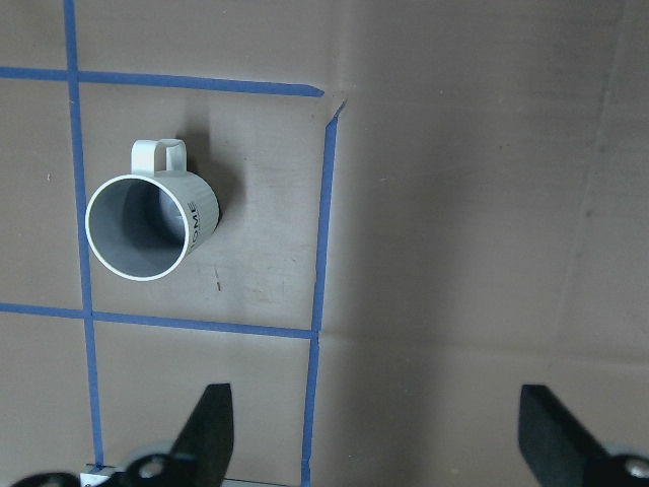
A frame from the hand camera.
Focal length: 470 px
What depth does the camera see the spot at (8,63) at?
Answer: 428 mm.
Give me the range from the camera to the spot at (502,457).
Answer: 513 mm.
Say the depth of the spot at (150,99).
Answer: 432 mm.
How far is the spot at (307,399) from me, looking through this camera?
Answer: 505 mm.
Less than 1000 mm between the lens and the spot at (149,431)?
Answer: Yes.
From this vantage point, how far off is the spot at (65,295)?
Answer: 488 mm.
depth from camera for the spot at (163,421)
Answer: 522 mm.
